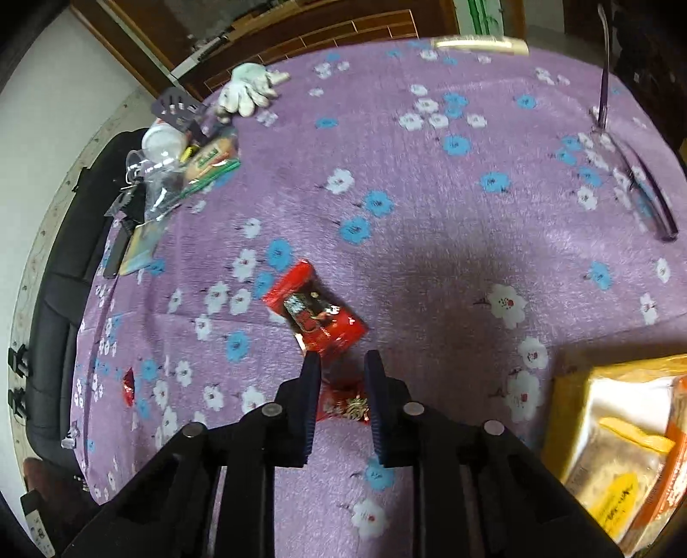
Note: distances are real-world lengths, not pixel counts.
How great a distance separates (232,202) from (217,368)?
158mm

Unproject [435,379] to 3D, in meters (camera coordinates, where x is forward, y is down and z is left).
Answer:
(0.125, 0.047, -0.048)

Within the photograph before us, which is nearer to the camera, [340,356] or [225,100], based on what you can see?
[340,356]

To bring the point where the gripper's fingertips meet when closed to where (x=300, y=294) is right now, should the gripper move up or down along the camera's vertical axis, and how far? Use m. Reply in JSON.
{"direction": "up", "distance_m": 0.033}

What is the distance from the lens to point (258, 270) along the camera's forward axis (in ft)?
0.628

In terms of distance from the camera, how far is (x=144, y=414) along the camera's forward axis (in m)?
0.184

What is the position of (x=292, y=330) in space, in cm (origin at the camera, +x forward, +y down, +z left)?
(15.0, 2.4, 2.9)

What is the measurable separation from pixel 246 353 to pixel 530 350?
6.88 inches

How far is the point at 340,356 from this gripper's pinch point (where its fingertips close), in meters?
0.017

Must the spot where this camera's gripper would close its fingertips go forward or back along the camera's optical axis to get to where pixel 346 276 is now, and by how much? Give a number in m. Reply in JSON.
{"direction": "forward", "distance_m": 0.035}

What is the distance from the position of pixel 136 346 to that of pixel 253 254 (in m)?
0.188

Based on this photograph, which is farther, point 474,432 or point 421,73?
point 421,73

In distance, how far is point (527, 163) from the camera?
0.145m

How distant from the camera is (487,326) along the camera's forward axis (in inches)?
4.92

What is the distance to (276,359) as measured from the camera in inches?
6.31

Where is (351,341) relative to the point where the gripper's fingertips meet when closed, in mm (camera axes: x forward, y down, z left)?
(11, -9, -4)

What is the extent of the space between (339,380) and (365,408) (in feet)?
0.085

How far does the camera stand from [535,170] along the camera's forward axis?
0.141 meters

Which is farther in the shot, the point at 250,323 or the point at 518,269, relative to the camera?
the point at 250,323

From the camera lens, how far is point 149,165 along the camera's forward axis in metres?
0.313

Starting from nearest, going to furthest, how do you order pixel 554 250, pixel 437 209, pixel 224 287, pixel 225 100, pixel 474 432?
pixel 474 432
pixel 554 250
pixel 437 209
pixel 224 287
pixel 225 100

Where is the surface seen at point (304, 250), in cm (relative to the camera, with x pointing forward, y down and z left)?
(18.3, -2.7, 2.7)

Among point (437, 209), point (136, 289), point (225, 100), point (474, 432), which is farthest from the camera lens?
point (225, 100)

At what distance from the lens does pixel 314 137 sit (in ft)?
0.757

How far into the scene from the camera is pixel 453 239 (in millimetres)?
149

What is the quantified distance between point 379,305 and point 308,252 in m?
0.065

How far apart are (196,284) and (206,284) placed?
0.051 feet
